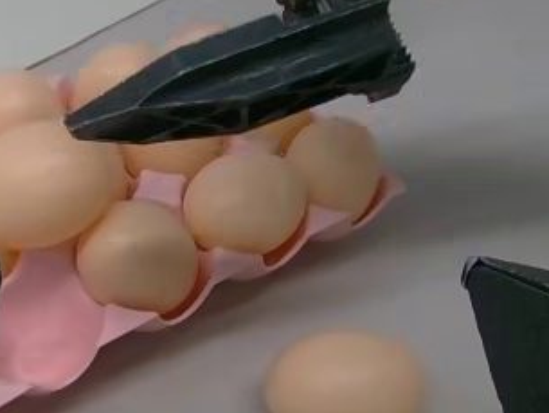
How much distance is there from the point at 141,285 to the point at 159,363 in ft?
0.12

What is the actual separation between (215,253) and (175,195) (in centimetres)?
2.9

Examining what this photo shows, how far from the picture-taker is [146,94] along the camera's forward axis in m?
0.15

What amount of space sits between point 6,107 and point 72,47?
0.12 meters

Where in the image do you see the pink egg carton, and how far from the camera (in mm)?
[63,332], 233 mm

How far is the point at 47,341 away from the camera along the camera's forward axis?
0.23 m

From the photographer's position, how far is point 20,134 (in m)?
0.23

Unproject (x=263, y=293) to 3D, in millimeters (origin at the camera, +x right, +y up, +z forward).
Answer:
(-5, -34, 277)

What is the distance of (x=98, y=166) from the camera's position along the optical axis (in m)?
0.24

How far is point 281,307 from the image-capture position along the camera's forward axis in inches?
10.70

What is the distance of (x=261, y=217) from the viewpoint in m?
0.25

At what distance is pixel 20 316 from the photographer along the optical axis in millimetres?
234

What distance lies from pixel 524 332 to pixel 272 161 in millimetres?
176

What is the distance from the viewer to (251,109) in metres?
0.16

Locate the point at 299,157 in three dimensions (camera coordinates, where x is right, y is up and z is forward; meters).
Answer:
(0.009, 0.019, 0.285)
